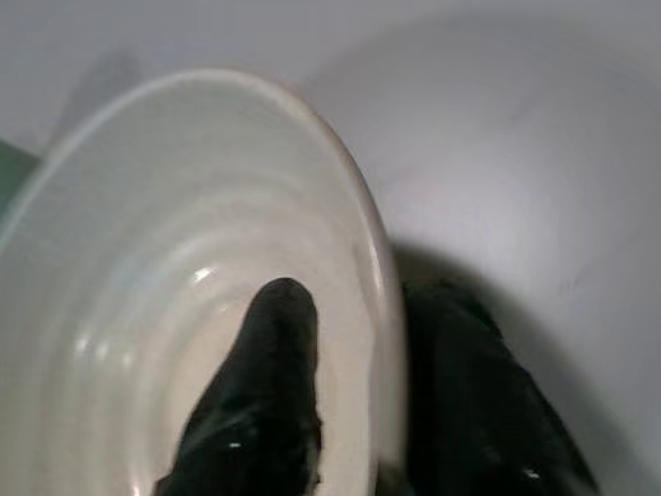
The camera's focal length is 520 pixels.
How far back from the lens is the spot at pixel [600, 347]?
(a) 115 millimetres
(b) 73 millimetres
a
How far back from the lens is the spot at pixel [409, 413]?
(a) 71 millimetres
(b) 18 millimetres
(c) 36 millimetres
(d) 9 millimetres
a
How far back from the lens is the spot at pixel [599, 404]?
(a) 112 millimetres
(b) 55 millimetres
a
